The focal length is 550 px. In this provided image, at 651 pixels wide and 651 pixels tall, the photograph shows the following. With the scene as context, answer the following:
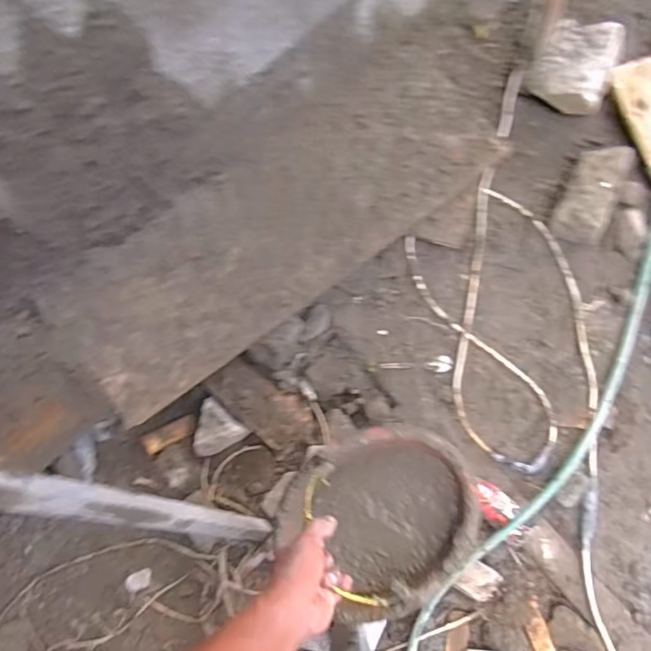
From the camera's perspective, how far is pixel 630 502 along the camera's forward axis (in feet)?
3.514

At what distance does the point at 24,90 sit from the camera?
90.9cm

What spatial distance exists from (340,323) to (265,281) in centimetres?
19.1

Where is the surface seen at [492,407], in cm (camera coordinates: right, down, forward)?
(36.1, 18.5, 116.6)

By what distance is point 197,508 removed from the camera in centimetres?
96.3

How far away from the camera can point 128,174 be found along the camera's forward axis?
1.166 metres

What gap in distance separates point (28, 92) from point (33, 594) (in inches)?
42.18

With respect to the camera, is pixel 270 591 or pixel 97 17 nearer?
pixel 270 591

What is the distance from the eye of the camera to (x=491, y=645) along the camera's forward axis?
1044 millimetres

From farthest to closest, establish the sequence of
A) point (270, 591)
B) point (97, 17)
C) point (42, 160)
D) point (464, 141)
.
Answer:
point (464, 141) > point (42, 160) > point (97, 17) > point (270, 591)

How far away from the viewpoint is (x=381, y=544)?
787 millimetres

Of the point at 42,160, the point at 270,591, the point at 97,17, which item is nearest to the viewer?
the point at 270,591

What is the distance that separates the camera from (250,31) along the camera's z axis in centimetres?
113.6

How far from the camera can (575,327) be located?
120.4 cm

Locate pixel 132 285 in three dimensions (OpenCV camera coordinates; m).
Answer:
(-0.417, -0.074, 1.243)

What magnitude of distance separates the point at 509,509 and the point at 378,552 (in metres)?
0.413

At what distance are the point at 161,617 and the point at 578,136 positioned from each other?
1471 mm

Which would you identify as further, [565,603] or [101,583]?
[101,583]

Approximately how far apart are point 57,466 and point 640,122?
1488mm

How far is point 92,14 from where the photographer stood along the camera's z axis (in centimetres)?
90.4

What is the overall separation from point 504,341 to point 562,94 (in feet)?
1.808

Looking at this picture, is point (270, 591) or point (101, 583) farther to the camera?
point (101, 583)

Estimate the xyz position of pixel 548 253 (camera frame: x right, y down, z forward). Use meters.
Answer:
(0.502, -0.150, 1.259)
